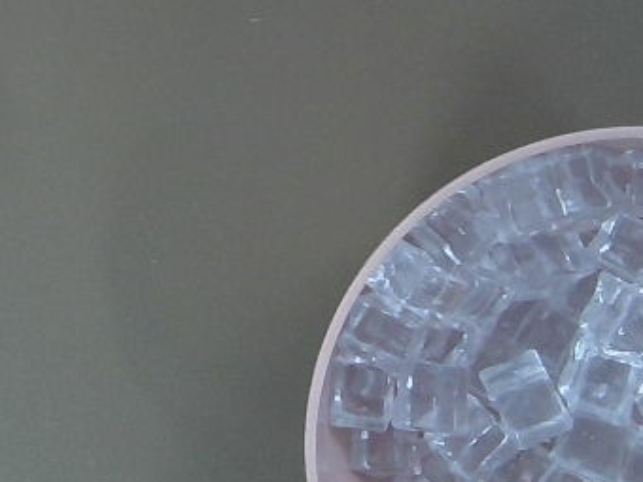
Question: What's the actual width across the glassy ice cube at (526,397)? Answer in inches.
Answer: Approx. 0.8 inches

